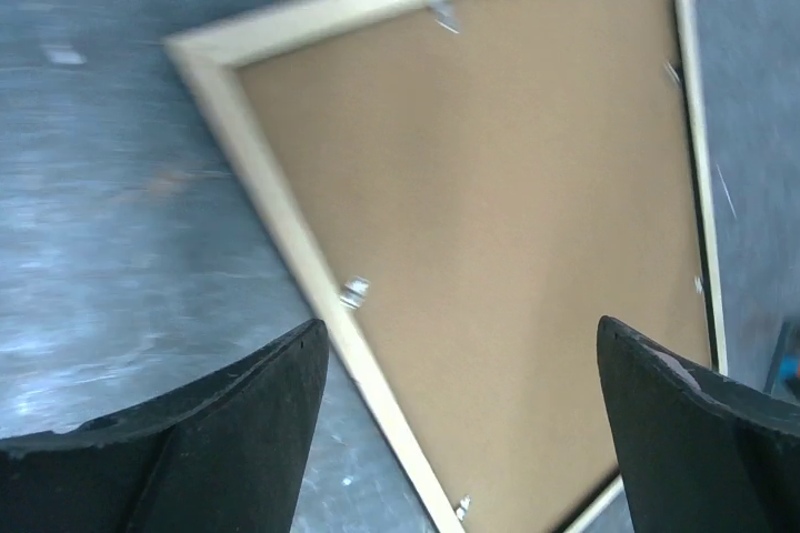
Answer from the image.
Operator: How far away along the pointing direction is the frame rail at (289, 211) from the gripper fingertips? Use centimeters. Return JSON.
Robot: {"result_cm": 9.7}
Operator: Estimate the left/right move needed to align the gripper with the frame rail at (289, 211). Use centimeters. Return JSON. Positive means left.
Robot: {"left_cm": 8.8}
